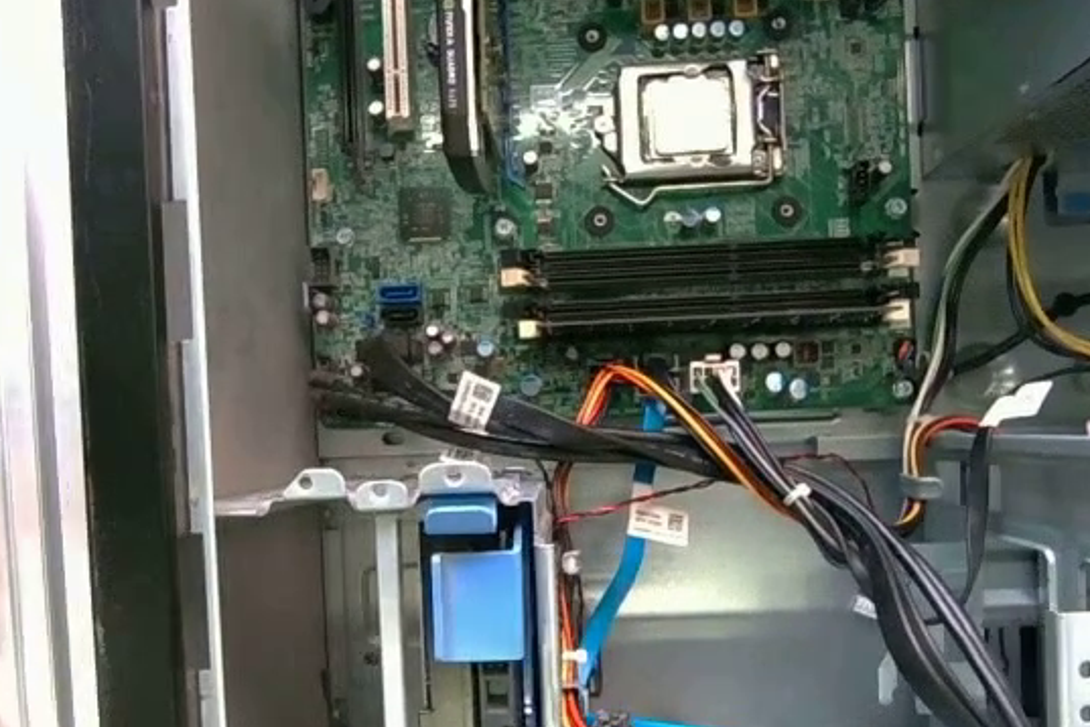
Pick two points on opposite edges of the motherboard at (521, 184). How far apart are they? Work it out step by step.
Real size ~ 24.3 cm
Edges: (307, 184), (910, 184)
Size in pixels = 910 - 307 = 603 px
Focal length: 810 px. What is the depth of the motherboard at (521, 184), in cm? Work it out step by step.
Depth = focal length * real size / size in pixels = 810 * 24.3 / 603 = 32.6 cm
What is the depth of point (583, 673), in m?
0.272
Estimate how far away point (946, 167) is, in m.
0.317
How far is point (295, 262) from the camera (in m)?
0.319
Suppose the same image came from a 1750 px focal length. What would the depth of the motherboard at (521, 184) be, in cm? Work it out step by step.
Depth = focal length * real size / size in pixels = 1750 * 24.3 / 603 = 70.5 cm
